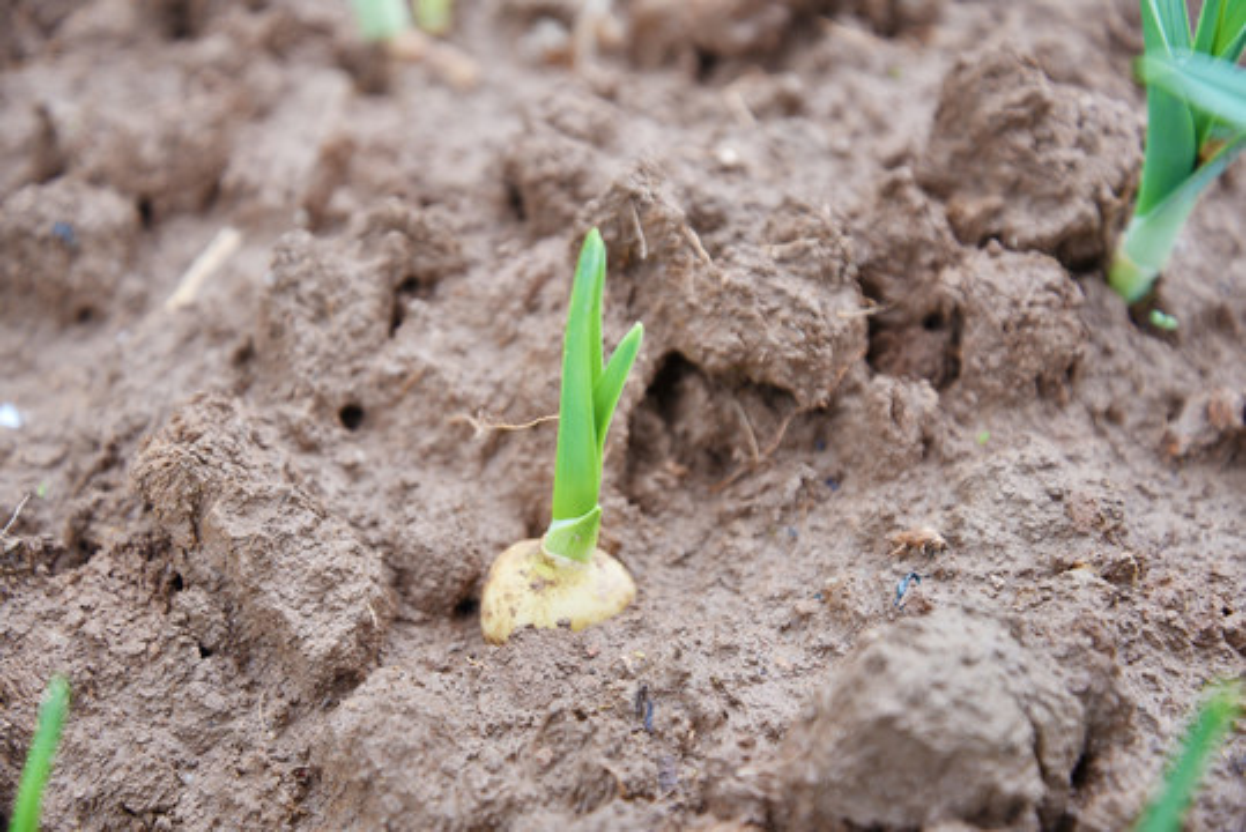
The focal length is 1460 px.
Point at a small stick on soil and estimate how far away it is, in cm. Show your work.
Location: (495, 426)
Endpoints: (451, 424), (555, 419)
Size in pixels = √((555 - 451)² + (424 - 419)²) = 104 px
True size ≈ 2.0 cm
Distance from the camera = focal length · true size / size in pixels = 1460 · 2.0 / 104 = 28.1 cm
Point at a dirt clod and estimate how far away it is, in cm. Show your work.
Location: (264, 548)
Endpoints: (169, 424), (361, 676)
Size in pixels = √((361 - 169)² + (676 - 424)²) = 317 px
True size ≈ 5.5 cm
Distance from the camera = focal length · true size / size in pixels = 1460 · 5.5 / 317 = 25.3 cm
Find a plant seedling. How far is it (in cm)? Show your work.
Location: (579, 456)
Endpoints: (546, 627), (597, 234)
Size in pixels = √((597 - 546)² + (627 - 234)²) = 396 px
True size ≈ 6.9 cm
Distance from the camera = focal length · true size / size in pixels = 1460 · 6.9 / 396 = 25.4 cm
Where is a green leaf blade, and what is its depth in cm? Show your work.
Location: (586, 407)
Endpoints: (572, 558), (599, 234)
Size in pixels = √((599 - 572)² + (558 - 234)²) = 325 px
True size ≈ 5.4 cm
Distance from the camera = focal length · true size / size in pixels = 1460 · 5.4 / 325 = 24.3 cm
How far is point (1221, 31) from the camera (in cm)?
25.6
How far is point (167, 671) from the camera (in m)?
0.249
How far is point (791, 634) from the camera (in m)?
0.249
